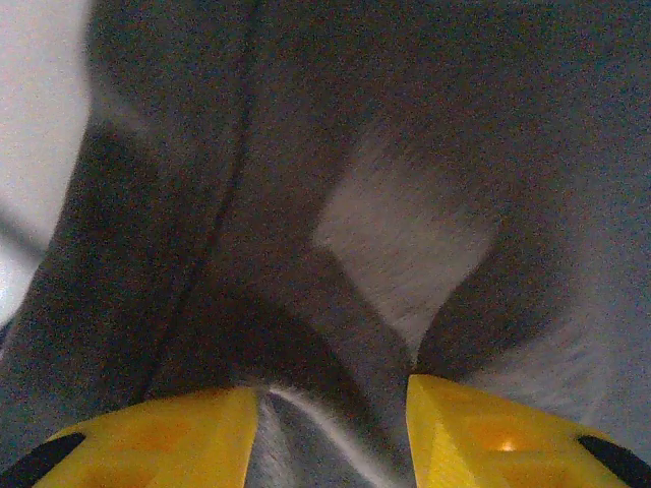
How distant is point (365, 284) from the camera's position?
0.089 metres

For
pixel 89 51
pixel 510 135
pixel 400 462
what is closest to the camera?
pixel 89 51

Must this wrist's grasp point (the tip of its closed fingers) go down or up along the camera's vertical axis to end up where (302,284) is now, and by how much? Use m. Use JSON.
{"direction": "up", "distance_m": 0.026}

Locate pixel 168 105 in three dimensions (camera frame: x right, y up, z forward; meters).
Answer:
(-0.026, 0.024, 0.068)

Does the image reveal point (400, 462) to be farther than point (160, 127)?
Yes

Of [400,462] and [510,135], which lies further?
[400,462]

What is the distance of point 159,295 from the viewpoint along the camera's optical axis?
7.8 cm

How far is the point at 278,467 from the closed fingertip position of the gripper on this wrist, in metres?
0.024

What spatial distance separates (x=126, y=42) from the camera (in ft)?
0.207

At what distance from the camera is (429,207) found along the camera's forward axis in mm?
87

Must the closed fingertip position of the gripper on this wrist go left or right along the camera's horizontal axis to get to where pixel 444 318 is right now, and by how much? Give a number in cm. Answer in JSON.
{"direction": "right", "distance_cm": 2.8}

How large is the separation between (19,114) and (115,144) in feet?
0.046

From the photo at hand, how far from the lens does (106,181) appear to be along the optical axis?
0.226 feet

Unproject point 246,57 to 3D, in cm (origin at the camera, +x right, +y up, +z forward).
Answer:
(-1.3, 3.2, 6.8)

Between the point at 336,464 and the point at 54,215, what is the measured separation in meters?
0.083

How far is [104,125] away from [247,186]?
26 mm

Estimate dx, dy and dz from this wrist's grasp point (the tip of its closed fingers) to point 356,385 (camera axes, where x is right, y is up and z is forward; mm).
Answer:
(6, 1, 1)

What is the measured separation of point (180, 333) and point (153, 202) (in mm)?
27

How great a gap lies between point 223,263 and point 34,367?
0.134 ft

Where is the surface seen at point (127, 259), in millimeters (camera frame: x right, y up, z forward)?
(-36, -2, 74)

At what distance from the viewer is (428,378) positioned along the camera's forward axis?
0.086m

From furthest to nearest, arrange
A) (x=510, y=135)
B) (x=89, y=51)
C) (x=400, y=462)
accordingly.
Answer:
(x=400, y=462) → (x=510, y=135) → (x=89, y=51)

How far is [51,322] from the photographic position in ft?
0.244

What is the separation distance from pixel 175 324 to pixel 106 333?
0.042 feet

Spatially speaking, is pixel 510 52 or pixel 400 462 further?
pixel 400 462

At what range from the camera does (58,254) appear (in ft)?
0.232

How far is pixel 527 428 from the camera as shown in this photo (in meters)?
0.068
